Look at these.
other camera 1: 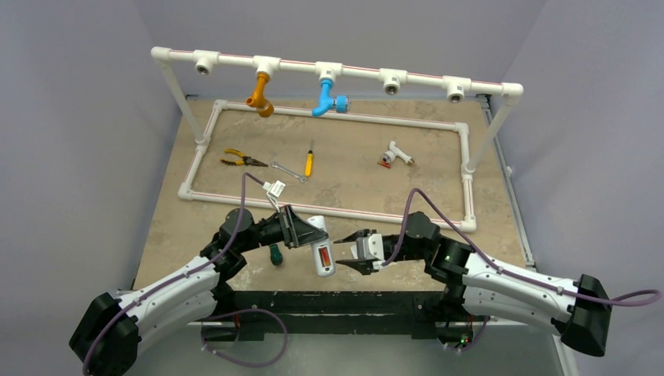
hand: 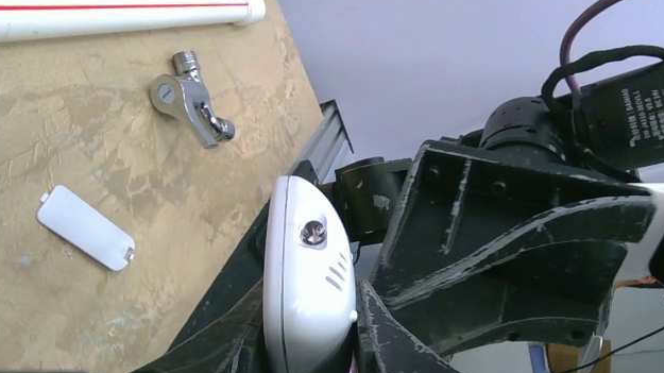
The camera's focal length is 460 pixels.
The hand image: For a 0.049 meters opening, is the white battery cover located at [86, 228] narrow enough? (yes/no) yes
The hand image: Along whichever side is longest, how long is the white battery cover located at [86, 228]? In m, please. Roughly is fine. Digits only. 0.06
